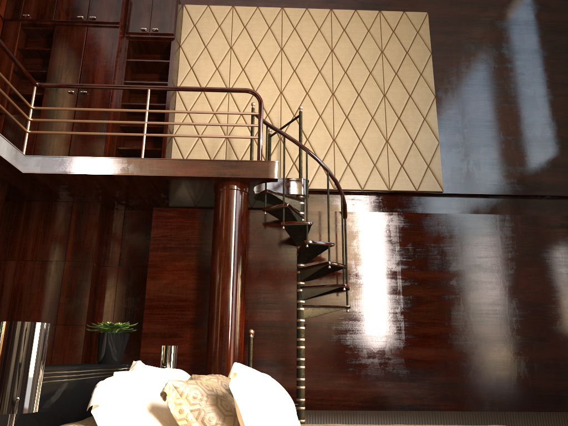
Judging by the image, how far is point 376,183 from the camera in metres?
5.42

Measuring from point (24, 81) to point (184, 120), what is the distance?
1771mm

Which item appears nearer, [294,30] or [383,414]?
[383,414]

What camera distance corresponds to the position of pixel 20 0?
5.38 m

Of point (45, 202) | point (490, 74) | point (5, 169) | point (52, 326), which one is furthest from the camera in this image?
point (490, 74)

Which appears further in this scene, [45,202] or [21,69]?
[45,202]

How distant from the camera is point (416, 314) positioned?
176 inches

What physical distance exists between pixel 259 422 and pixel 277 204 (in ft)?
9.77

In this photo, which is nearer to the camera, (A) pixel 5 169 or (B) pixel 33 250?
(A) pixel 5 169

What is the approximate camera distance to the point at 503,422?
478 cm

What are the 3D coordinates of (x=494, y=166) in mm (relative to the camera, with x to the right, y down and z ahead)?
(2382, -530, 5567)

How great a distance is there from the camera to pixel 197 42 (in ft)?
19.2

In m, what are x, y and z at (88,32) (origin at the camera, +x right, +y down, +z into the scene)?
(-2.12, -1.96, 5.35)

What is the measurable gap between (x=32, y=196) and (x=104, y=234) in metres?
0.77

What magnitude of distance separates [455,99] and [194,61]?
311 cm

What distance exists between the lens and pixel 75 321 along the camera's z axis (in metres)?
4.65

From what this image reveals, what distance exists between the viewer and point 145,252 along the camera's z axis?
5.11 metres

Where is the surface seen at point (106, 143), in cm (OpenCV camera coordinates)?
(-181, -70, 501)

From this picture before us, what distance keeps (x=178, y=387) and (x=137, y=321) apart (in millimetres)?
3713

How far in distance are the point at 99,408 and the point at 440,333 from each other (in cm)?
370

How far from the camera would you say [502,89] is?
5.86m

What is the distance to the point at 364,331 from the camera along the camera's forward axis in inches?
174

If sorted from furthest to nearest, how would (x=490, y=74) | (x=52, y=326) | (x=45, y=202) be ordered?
(x=490, y=74) > (x=45, y=202) > (x=52, y=326)
